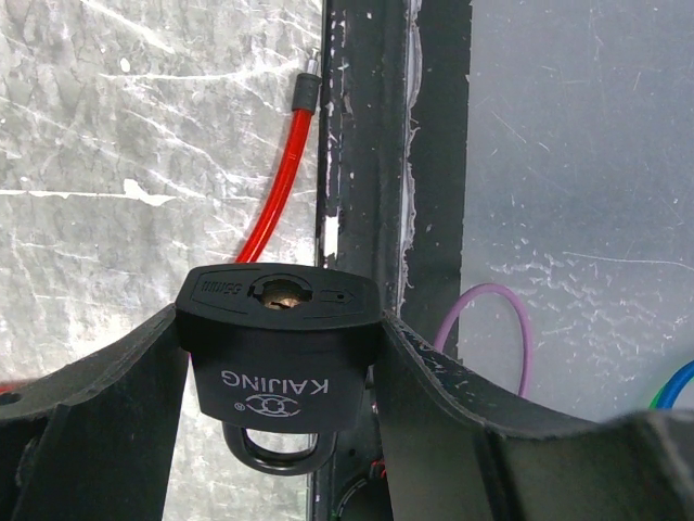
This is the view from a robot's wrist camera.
what is distance of the spot at [389, 395] to the camera
Roughly is fine.
=> Close to 12 centimeters.
What distance is the spot at [207, 231] from the camera at? Roughly is fine.
=> I'd say 32 centimeters.
Of the spot at [668, 283] and the spot at [487, 147], which is a longer way from the camera?
=> The spot at [668, 283] is farther.
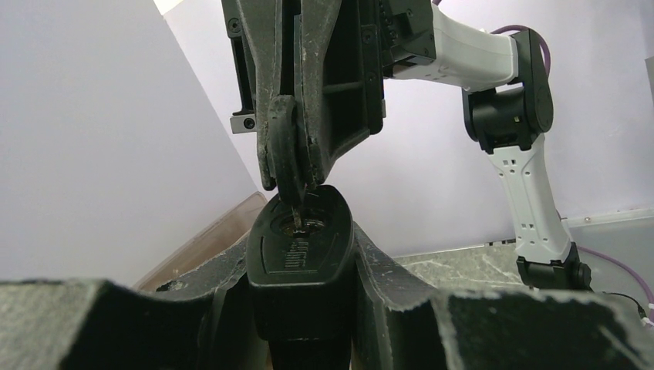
what is distance of the spot at [48, 220] to the camera
Roughly is fine.
=> Close to 62 centimeters.
What distance is the spot at [126, 138] from the camera at? Roughly is fine.
=> I'd say 78 centimeters.
Of the spot at [234, 206] and the spot at [191, 278], which is a longer way from the camera?
=> The spot at [234, 206] is farther.
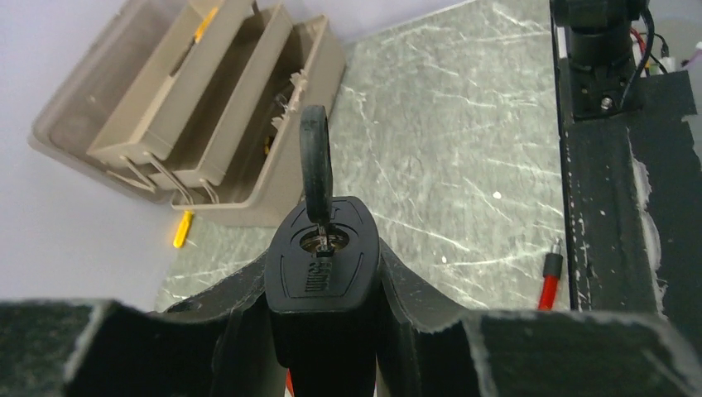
what is distance of the spot at [452, 56] to the camera
Roughly is fine.
=> Close to 62 centimeters.
What distance is the spot at [89, 74] from the camera at? Roughly is fine.
=> I'd say 62 centimeters.
Of the spot at [561, 293] and the spot at [159, 162], which is a longer way from the camera?
=> The spot at [159, 162] is farther.
